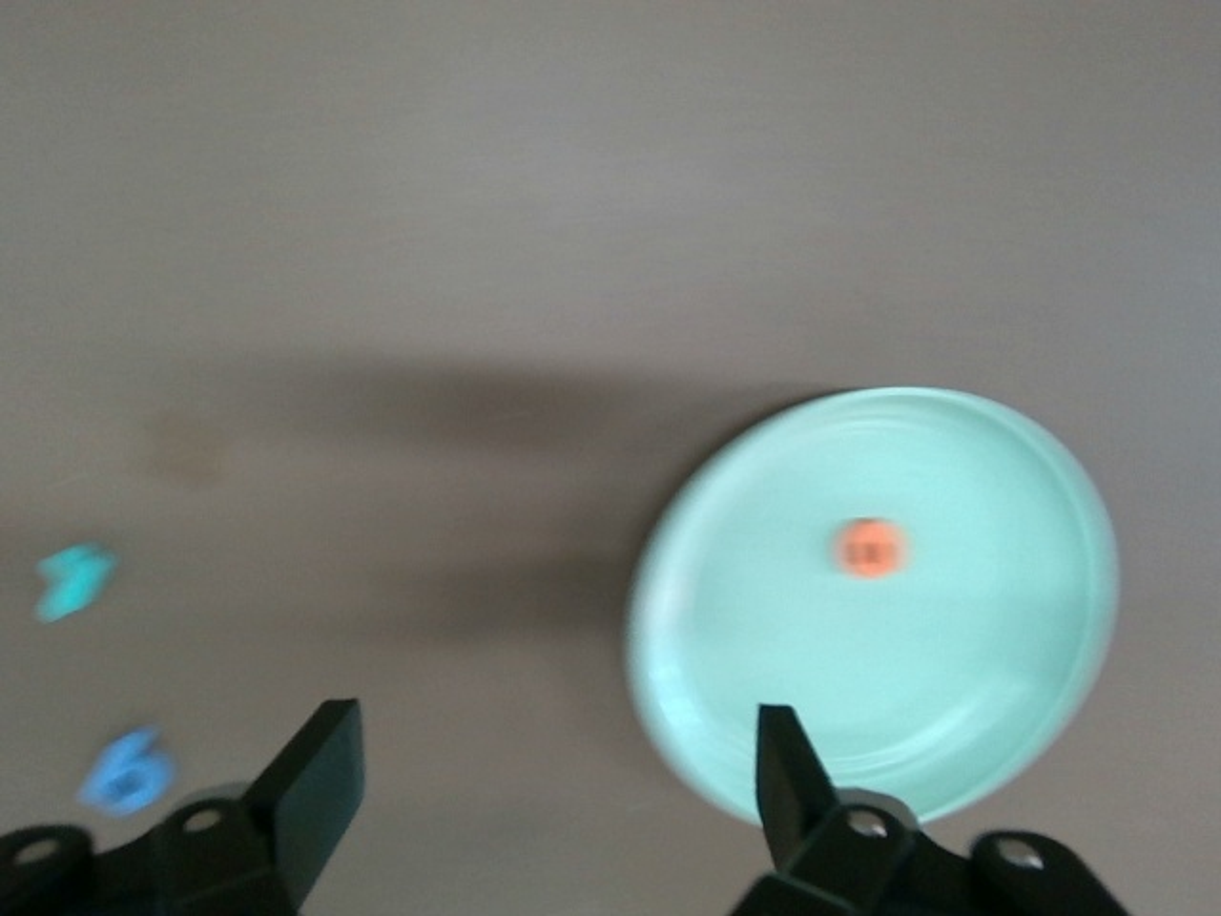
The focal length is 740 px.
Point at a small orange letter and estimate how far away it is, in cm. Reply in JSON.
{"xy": [867, 550], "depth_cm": 30.2}
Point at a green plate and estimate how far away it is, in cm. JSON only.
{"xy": [954, 630], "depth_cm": 31.9}
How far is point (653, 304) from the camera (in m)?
0.286
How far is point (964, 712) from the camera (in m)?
0.324
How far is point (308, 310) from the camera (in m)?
0.277
